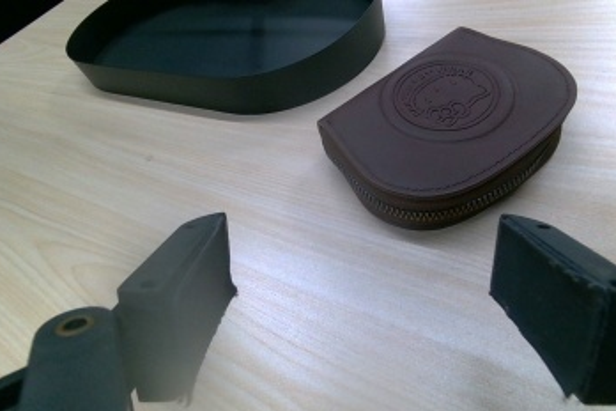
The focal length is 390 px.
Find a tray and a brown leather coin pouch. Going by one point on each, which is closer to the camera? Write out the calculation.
Tray: at (239, 57), depth: about 30.3 cm
Brown leather coin pouch: at (443, 137), depth: about 16.6 cm
Comparison: 16.6 < 30.3
Closer to the camera: brown leather coin pouch
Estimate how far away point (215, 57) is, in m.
0.31
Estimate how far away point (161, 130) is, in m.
0.27
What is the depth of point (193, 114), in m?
0.27
